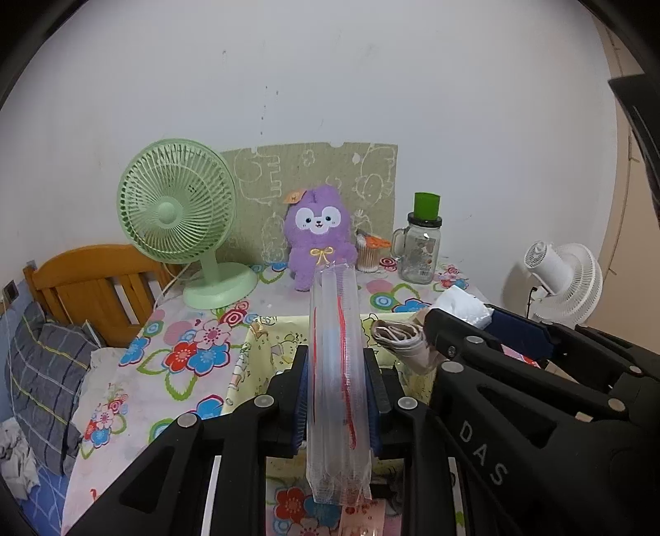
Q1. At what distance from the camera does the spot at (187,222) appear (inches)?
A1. about 13.0 in

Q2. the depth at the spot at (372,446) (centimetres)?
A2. about 6.7 cm

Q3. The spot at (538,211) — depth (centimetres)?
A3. about 58.8 cm

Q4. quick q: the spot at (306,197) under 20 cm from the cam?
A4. no

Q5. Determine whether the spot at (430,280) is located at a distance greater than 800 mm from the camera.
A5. no

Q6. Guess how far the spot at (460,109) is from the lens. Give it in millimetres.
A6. about 442 mm

